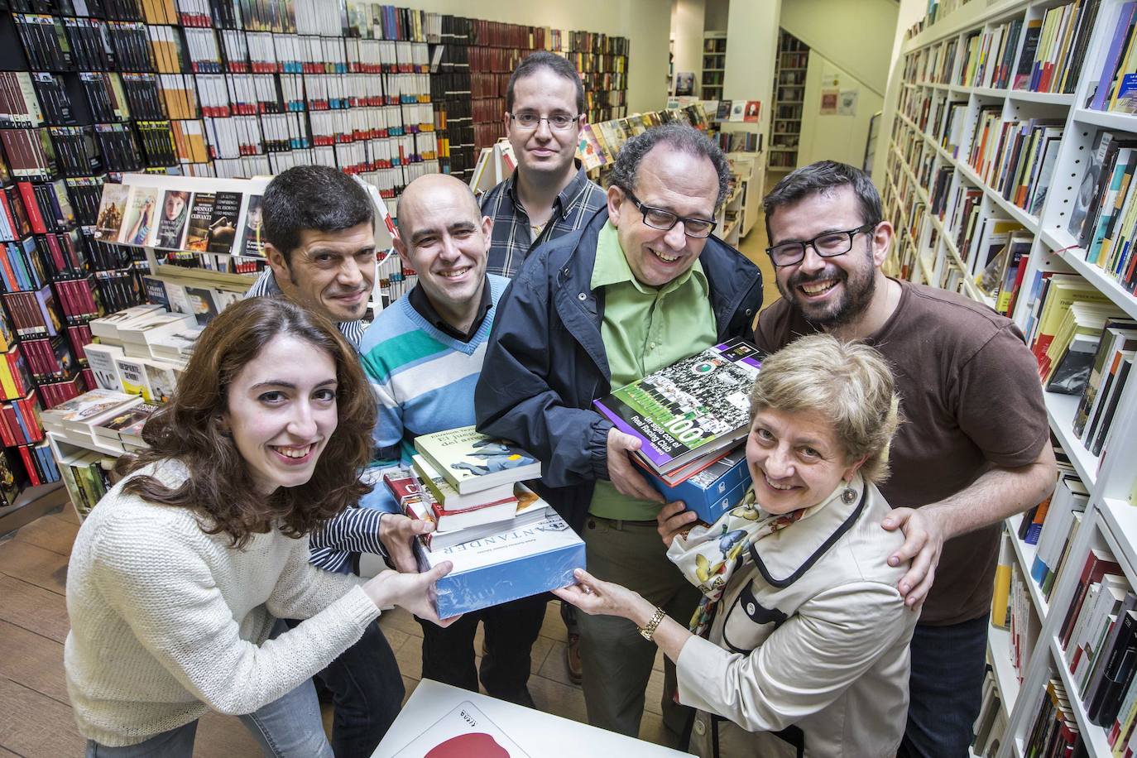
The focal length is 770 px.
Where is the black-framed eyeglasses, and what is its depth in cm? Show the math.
Location: (818, 244)
Endpoints: (769, 258), (875, 227)
Apparent size = sqrt((875 - 769)^2 + (258 - 227)^2) = 110 px
Physical size: about 14.7 cm
Depth = focal length * physical size / apparent size = 770 * 14.7 / 110 = 102.9 cm
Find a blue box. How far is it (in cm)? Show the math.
Location: (505, 566)
Endpoints: (437, 584), (583, 544)
Apparent size = sqrt((583 - 437)^2 + (584 - 544)^2) = 151 px
Physical size: about 19.0 cm
Depth = focal length * physical size / apparent size = 770 * 19.0 / 151 = 96.9 cm
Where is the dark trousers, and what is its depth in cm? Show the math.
Location: (498, 648)
Endpoints: (423, 669), (540, 630)
Apparent size = sqrt((540 - 423)^2 + (669 - 630)^2) = 123 px
Physical size: about 22.6 cm
Depth = focal length * physical size / apparent size = 770 * 22.6 / 123 = 141.5 cm
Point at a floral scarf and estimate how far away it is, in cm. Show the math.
Location: (731, 547)
Endpoints: (688, 578), (859, 474)
Apparent size = sqrt((859 - 688)^2 + (578 - 474)^2) = 200 px
Physical size: about 24.6 cm
Depth = focal length * physical size / apparent size = 770 * 24.6 / 200 = 94.7 cm
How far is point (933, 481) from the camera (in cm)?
106.9
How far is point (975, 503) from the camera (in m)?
0.981
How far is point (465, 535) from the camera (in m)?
0.984
